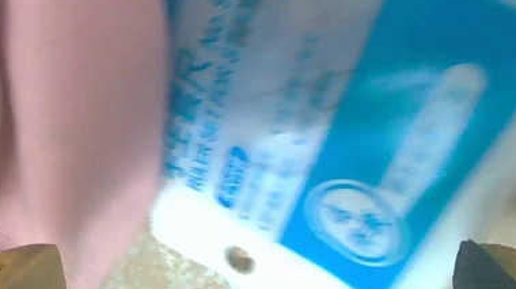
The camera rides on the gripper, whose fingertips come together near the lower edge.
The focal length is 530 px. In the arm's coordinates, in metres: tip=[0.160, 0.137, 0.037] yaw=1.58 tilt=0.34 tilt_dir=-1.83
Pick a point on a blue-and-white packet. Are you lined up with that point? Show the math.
Blue-and-white packet: at (371, 27)
Going straight down, the gripper lands at: (310, 195)
Gap right in the picture ≈ 0.011 m
Gap up in the picture ≈ 0.040 m
Picture right, in the arm's axes = (cos(yaw), sin(yaw)) = (cos(1.58), sin(1.58)) = (-0.009, 1.000)
Picture up, in the arm's axes = (-sin(yaw), cos(yaw)) = (-1.000, -0.009)
Move = gap right · picture right + gap up · picture up = 0.011 · (-0.009, 1.000) + 0.040 · (-1.000, -0.009) = (-0.040, 0.011) m
Target = tip + move = (0.160, 0.137) + (-0.040, 0.011) = (0.120, 0.148) m
Length of the move = √((-0.040)² + 0.011²) = 0.041 m
Lined up (within 0.02 m)? 0.041 ≥ 0.02, so no
